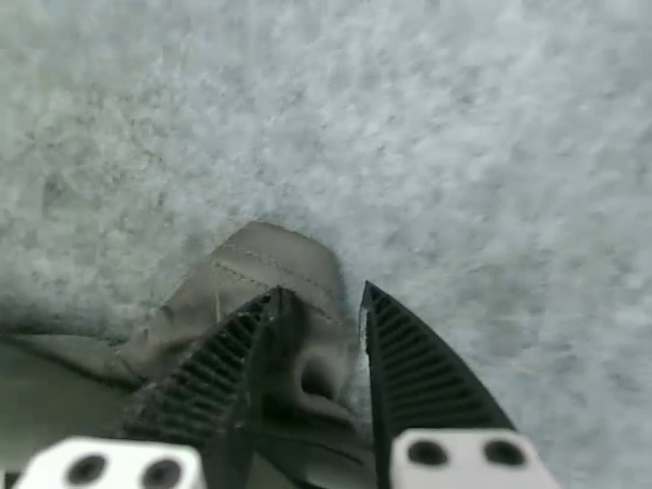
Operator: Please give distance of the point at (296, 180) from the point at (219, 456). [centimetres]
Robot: Just about 7.5 cm.
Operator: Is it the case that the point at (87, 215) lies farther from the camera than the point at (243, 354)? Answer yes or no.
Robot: yes
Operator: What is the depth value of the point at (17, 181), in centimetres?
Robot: Its depth is about 13.6 cm.
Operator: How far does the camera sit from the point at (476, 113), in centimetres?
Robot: It's 12.4 cm away.
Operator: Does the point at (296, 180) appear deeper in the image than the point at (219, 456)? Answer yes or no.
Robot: yes
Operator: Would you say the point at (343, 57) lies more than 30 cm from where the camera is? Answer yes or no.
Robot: no
